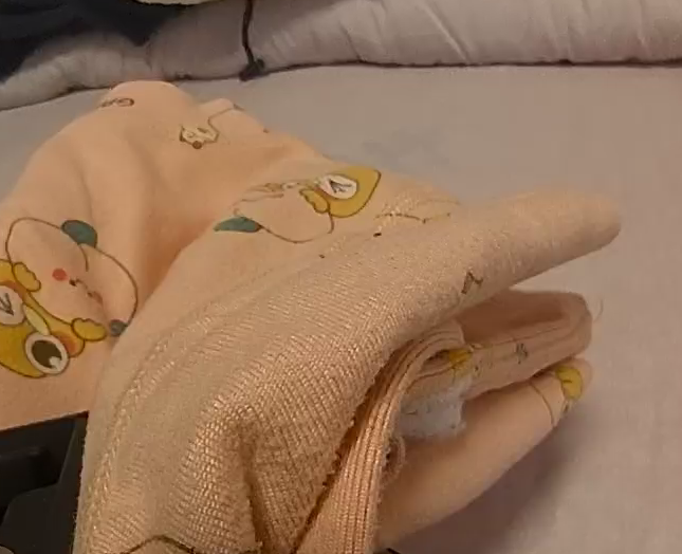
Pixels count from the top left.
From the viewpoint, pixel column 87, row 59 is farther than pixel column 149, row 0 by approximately 72 mm.
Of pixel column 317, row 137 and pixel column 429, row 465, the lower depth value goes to pixel column 429, row 465.
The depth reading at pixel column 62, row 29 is 433 mm.
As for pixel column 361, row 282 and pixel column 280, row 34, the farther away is pixel column 280, row 34.
